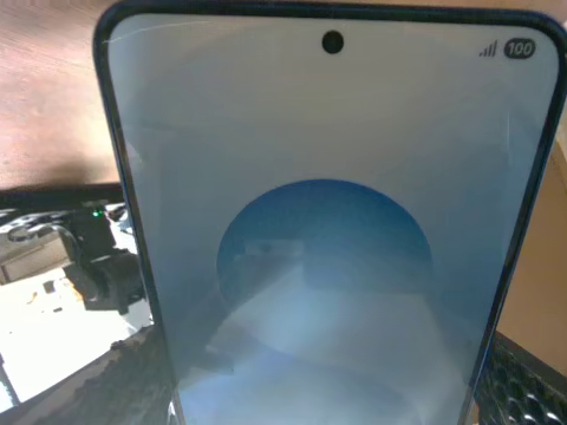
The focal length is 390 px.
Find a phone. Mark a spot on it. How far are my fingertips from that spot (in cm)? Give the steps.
Where the fingertips would meet: at (327, 349), depth: about 9.5 cm
Phone: at (332, 129), depth: about 6.7 cm
Ahead = object depth - fingertip depth = 6.7 - 9.5 = -2.8 cm
Right of the fingertips: about 0.1 cm
Down from the fingertips: about -4.8 cm
Straight-line distance = sqrt(ahead^2 + right^2 + down^2) = sqrt((-2.8)^2 + 0.1^2 + (-4.8)^2) = 5.6 cm
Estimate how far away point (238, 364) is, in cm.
8.8
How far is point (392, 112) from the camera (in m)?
0.065
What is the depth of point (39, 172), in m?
0.404
